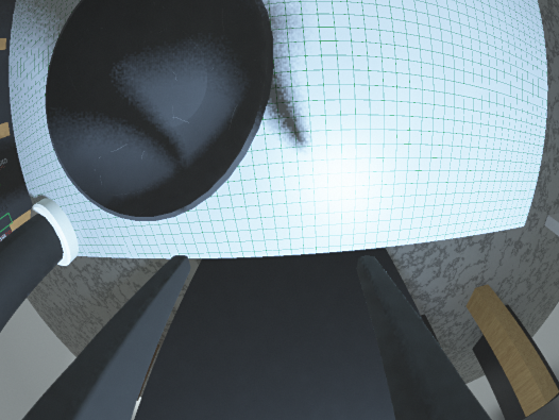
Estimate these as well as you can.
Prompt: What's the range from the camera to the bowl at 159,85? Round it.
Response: ~14 centimetres

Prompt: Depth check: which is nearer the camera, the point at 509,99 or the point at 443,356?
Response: the point at 443,356

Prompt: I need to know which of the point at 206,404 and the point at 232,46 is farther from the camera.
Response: the point at 206,404

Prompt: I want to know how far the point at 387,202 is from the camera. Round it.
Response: ~17 centimetres

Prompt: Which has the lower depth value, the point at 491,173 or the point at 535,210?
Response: the point at 491,173

